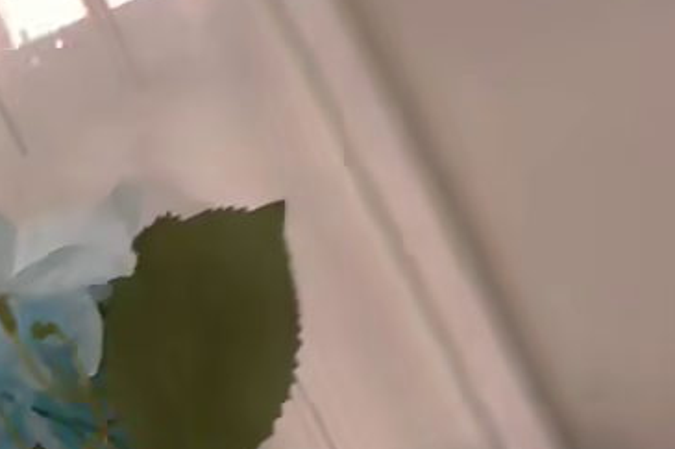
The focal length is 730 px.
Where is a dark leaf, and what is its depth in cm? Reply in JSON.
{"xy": [204, 348], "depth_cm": 26.2}
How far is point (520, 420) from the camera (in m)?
0.23
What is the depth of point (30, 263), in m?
0.27
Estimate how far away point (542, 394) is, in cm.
25.9
